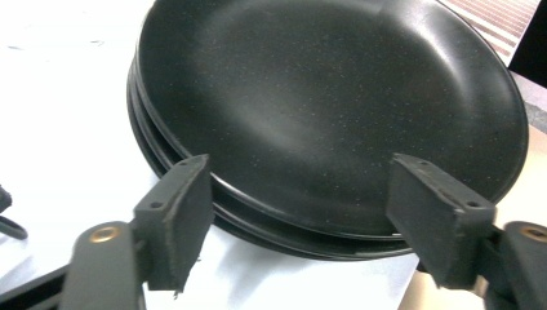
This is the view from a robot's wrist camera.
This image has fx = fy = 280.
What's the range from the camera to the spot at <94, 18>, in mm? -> 202
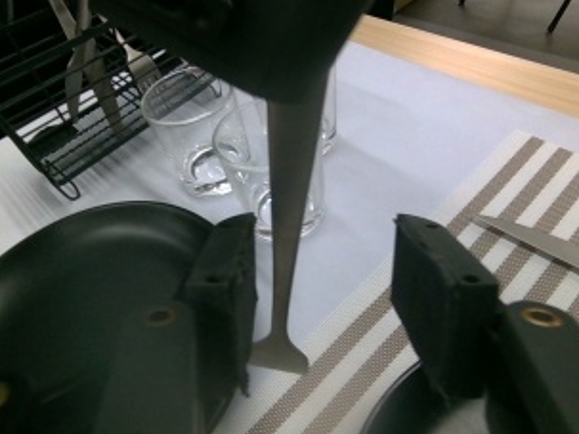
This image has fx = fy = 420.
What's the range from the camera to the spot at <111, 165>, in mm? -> 406
